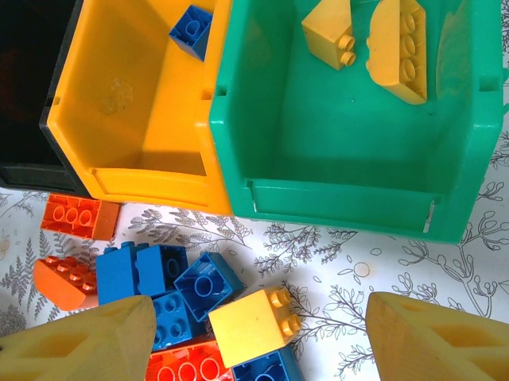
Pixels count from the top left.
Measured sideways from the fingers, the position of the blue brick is five centimetres to the left.
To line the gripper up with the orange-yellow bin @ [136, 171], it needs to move eight centimetres to the left.
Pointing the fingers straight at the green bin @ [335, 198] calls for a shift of four centimetres to the right and zero centimetres up.
